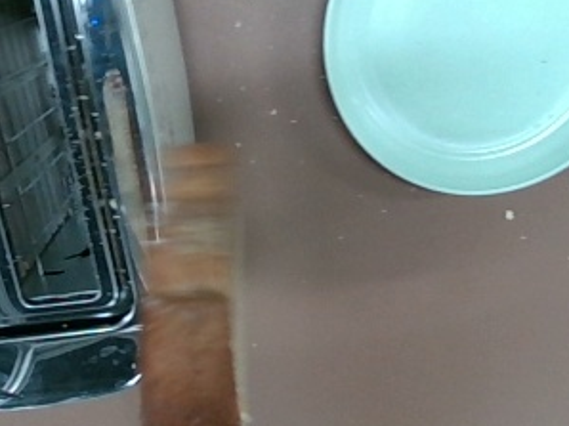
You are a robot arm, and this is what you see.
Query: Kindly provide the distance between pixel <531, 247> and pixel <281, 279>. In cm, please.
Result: 17.7 cm.
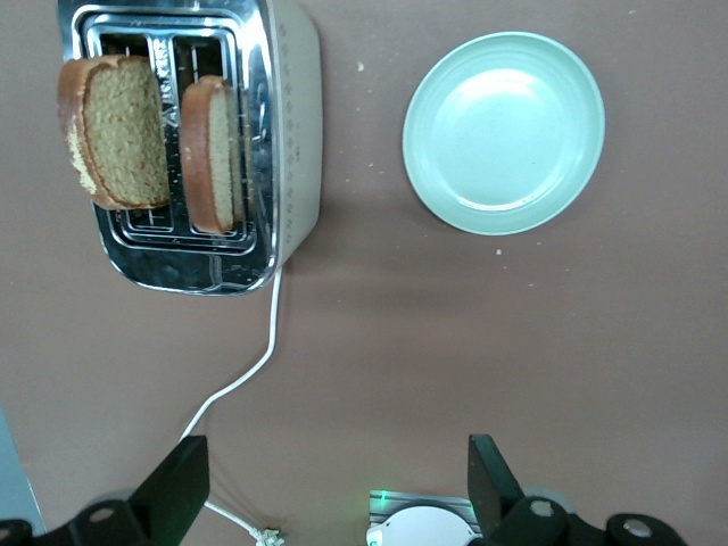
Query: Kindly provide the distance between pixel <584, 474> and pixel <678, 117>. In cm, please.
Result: 47.4 cm.
